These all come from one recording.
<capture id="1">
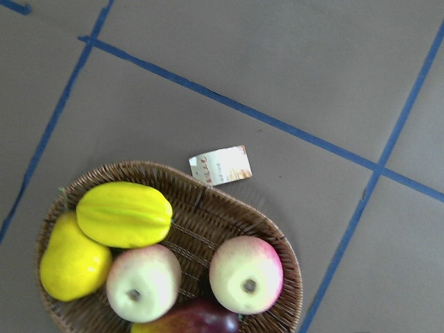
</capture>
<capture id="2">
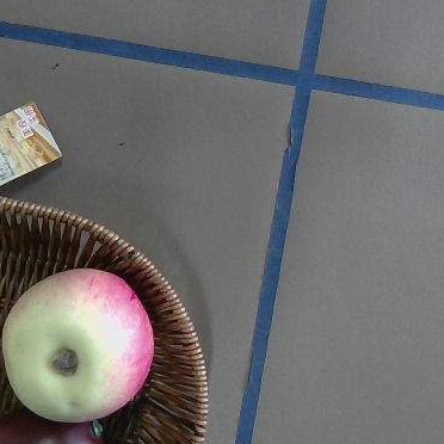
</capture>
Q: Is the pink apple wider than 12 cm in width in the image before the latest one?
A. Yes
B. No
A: B.
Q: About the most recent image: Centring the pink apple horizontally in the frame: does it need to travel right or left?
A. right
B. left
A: A.
